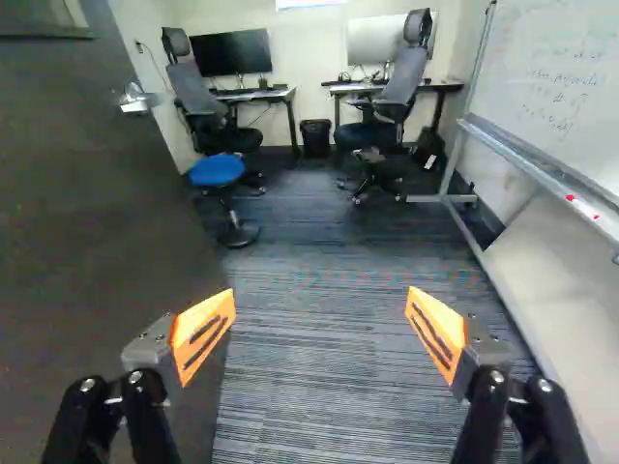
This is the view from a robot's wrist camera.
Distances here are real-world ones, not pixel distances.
Operator: Tell me how far it is between the spot at pixel (277, 166) and the spot at pixel (253, 100). No need to be exact. Answer in a sentence.
Robot: The segment joining the spot at pixel (277, 166) and the spot at pixel (253, 100) has a length of 2 feet.
Operator: what depth is the spot at pixel (253, 100) at
No need to be exact. Answer in a sentence.
Robot: Along the camera's viewing axis, the spot at pixel (253, 100) is 7 feet out.
Operator: Straight-line distance, the spot at pixel (53, 325) to the spot at pixel (252, 331)? No need to be exact. Answer in a sentence.
Robot: The distance separating the spot at pixel (53, 325) and the spot at pixel (252, 331) is roughly 3 feet.
Operator: Identify the one closer to the camera: the spot at pixel (102, 348) or the spot at pixel (326, 165). Answer in a sentence.
Robot: Between the spot at pixel (102, 348) and the spot at pixel (326, 165), the one more in the foreground is the spot at pixel (102, 348).
Operator: Judge whether the spot at pixel (53, 325) lies more than 2 feet away from the camera.
Robot: no
Operator: Say how far the spot at pixel (102, 348) is from the spot at pixel (424, 287). No need to be exact. Answer in a sentence.
Robot: From the spot at pixel (102, 348) to the spot at pixel (424, 287) it is 4 feet.
